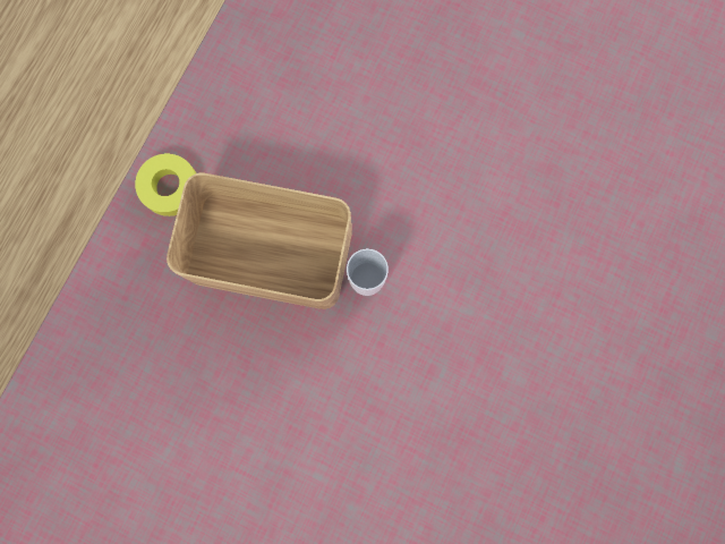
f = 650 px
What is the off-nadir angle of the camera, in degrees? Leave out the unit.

9

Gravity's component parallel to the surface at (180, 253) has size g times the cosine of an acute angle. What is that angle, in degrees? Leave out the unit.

0

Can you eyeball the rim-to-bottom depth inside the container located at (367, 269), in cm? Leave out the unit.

6.6

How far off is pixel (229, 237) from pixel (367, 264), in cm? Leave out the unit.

16.2

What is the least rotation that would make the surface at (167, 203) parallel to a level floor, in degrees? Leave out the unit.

0

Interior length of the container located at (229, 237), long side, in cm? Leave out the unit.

17.2

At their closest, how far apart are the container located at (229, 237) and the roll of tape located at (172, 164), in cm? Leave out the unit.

0.9

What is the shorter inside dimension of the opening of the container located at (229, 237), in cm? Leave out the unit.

10.5

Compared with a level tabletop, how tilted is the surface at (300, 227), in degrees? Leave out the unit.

0

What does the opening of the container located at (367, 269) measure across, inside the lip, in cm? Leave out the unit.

4.0

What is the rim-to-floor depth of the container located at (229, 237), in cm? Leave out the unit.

7.6

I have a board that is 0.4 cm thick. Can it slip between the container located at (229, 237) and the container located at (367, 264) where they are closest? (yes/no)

Yes

